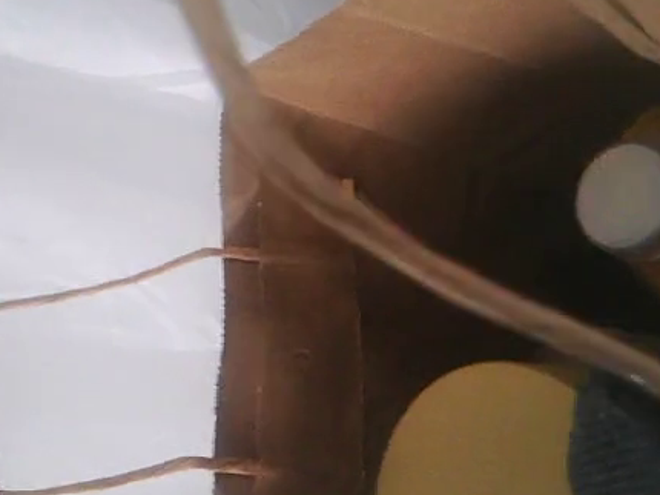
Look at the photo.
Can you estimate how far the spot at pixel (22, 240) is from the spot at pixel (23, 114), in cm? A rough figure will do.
about 10 cm
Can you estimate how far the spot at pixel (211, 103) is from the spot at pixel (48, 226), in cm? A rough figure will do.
about 19 cm
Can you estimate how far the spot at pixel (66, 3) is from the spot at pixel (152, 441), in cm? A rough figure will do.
about 34 cm
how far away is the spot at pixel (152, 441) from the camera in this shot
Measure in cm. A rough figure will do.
about 50 cm
